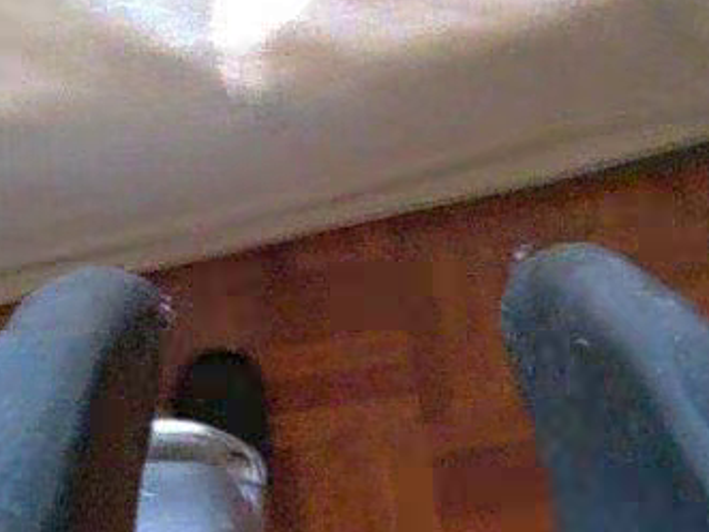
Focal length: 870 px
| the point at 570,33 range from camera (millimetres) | 282 |
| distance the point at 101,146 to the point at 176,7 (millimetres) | 62 |
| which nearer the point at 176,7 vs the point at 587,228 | point at 176,7 |
